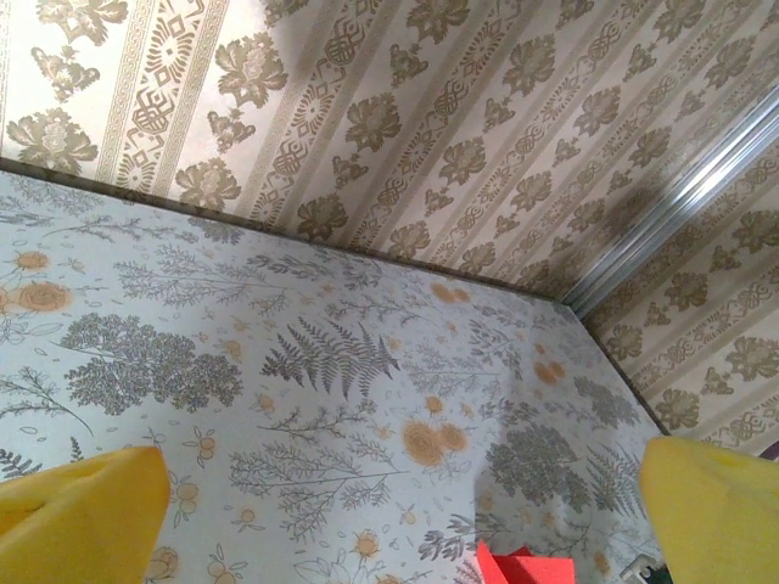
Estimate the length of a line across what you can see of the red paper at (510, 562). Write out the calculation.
Actual size ≈ 7.1 cm
Edge pixels: (478, 562), (572, 562)
Size in the image = 572 - 478 = 94 px
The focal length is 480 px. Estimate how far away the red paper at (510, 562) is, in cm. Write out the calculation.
Depth = focal length × actual size / size in the image = 480 × 7.1 / 94 = 36.3 cm
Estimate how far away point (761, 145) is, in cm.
72.3
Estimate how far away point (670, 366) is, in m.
0.790
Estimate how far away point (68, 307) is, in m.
0.355
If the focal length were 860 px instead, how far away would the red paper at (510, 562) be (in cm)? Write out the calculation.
Depth = focal length × actual size / size in the image = 860 × 7.1 / 94 = 65.0 cm
